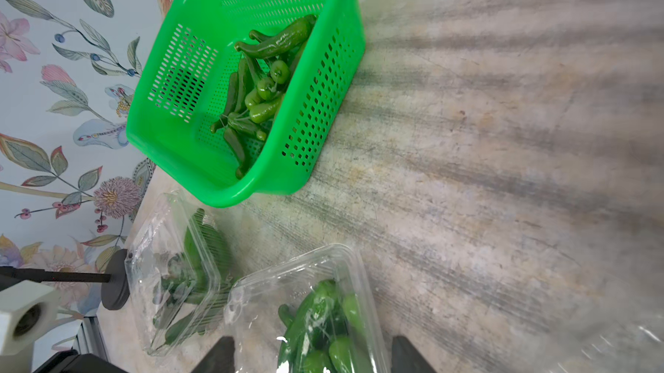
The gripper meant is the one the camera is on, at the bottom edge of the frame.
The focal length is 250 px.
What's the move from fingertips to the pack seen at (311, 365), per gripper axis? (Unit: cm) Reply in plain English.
Your fingertips get to the pack seen at (311, 365) if you move the hand 0.1 centimeters left, 8.2 centimeters down and 5.1 centimeters forward.
